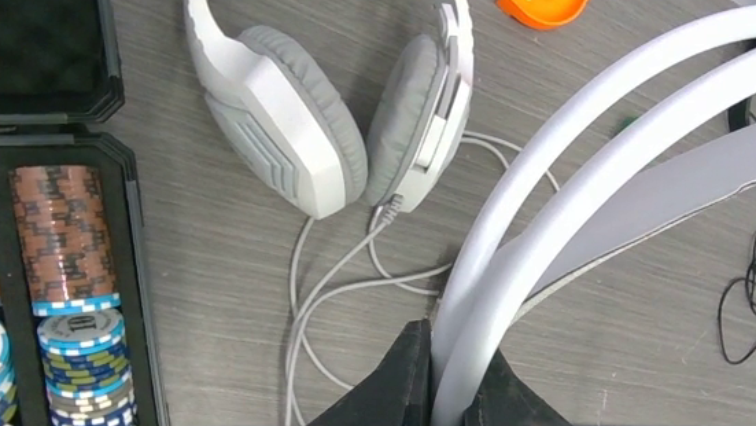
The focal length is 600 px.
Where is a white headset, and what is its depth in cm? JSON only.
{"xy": [281, 114], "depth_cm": 31.6}
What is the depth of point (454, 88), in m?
0.368
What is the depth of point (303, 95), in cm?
32.0
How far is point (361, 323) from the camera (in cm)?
44.3
